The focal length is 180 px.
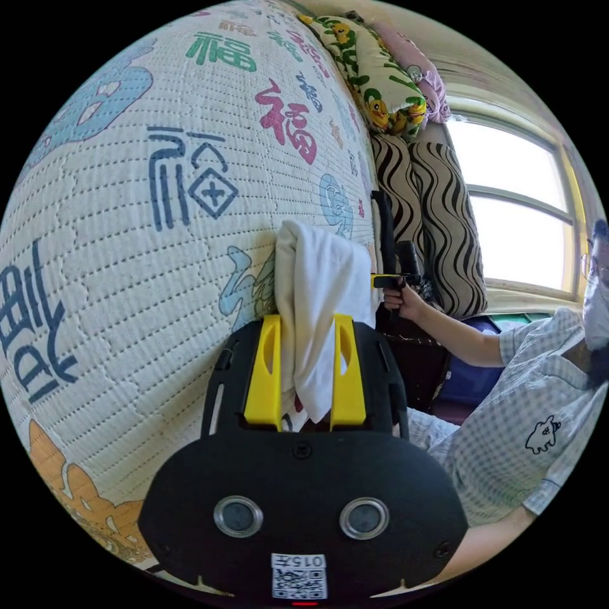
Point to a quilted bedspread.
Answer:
(127, 254)

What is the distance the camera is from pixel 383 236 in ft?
1.692

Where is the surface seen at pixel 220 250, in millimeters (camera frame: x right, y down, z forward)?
(-51, -36, 95)

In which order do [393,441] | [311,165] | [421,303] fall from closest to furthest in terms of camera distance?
1. [393,441]
2. [311,165]
3. [421,303]

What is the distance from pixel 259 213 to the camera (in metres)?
0.115

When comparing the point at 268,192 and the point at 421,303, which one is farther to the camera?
the point at 421,303

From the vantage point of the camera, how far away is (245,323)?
0.122 meters

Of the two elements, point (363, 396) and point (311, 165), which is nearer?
point (363, 396)

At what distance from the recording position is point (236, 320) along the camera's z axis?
0.370ft

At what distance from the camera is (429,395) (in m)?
0.649

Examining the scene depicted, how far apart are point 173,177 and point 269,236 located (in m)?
0.080

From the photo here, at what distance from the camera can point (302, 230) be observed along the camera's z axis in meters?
0.126

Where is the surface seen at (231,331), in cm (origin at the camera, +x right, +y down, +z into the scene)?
(-4.9, 1.3, 10.9)

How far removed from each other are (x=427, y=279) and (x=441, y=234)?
247mm

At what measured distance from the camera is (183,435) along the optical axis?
0.076 m

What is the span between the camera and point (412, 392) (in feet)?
2.275

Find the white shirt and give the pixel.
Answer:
[317,298]

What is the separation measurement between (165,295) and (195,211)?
4.7 cm

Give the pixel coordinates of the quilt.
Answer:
(159, 189)

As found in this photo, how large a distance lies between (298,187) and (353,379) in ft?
0.557
